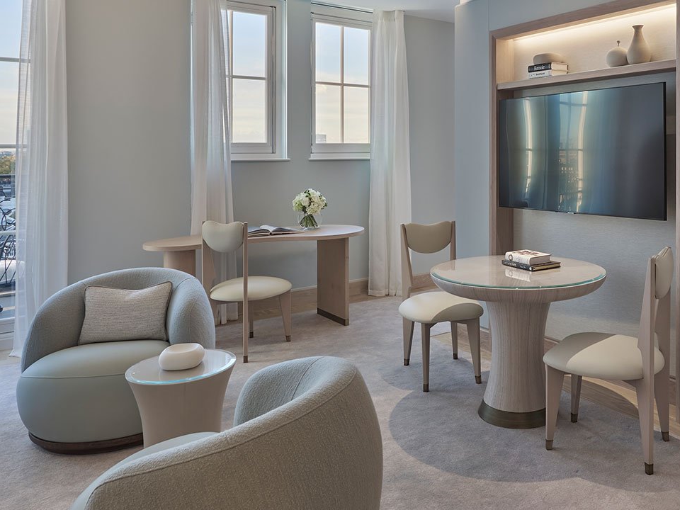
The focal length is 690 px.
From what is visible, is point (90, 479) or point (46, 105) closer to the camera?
point (90, 479)

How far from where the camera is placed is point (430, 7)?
5789 mm

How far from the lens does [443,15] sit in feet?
19.9

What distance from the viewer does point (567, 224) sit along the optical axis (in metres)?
3.81

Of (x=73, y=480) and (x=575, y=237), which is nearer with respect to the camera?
(x=73, y=480)

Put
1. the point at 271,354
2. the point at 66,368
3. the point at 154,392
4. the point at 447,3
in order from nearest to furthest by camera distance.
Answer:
the point at 154,392 → the point at 66,368 → the point at 271,354 → the point at 447,3

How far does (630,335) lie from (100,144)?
363 centimetres

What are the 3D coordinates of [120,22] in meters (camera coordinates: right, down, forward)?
(-1.42, -1.55, 4.94)

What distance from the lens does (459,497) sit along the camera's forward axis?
2.40m

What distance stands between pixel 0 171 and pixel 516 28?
331cm

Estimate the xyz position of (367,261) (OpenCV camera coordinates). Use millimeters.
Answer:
(273, 61, 6283)

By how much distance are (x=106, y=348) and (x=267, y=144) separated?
2.82m

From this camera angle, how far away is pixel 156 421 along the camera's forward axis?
259cm

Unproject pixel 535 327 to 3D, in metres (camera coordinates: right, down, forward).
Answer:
(0.89, 0.33, 3.03)

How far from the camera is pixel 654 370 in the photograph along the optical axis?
242 cm

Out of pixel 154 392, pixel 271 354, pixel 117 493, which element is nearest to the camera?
pixel 117 493

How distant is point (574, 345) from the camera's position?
2.75 m

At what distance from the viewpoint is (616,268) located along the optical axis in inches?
137

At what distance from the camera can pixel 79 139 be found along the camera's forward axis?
4891 millimetres

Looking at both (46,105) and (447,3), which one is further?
(447,3)

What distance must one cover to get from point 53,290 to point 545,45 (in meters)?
3.40

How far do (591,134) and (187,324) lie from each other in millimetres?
2165

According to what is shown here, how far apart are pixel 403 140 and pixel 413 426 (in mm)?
3458
